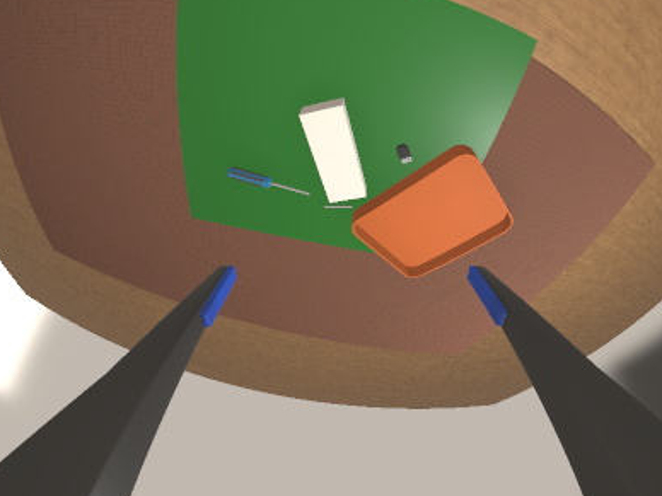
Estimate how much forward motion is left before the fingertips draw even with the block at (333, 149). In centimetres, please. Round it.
approx. 30 centimetres
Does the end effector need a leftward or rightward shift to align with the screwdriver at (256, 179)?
left
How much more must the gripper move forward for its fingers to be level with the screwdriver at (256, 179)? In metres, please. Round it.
approx. 0.33 metres
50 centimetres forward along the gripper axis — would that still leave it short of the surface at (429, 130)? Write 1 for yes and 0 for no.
0
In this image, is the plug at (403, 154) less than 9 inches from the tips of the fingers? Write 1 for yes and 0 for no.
0
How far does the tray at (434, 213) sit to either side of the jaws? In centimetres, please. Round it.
right by 15 centimetres
